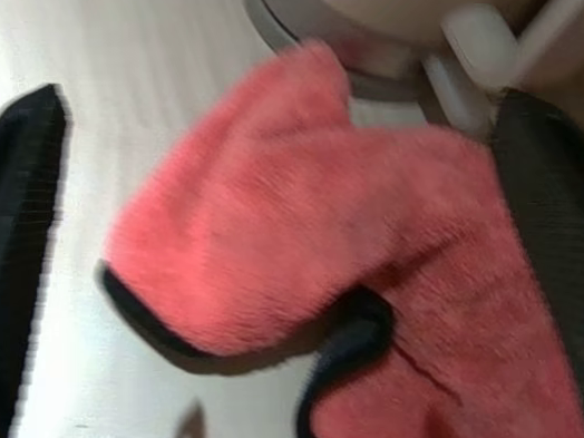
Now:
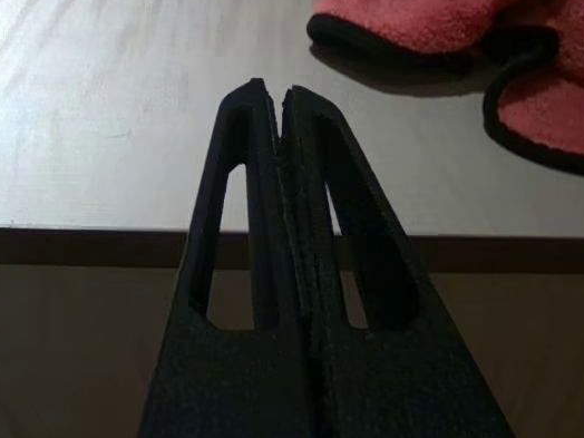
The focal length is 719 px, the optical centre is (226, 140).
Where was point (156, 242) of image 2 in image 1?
out of view
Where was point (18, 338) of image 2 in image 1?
out of view
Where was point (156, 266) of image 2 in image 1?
out of view
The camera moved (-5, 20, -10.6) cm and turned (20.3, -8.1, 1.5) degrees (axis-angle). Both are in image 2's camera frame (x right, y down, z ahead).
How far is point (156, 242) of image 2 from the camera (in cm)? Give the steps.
Match in image 1: out of view, so can't triangulate
Estimated depth ≈ 25.8 cm
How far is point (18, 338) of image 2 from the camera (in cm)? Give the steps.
Match in image 1: out of view, so can't triangulate
Estimated depth ≈ 28.0 cm
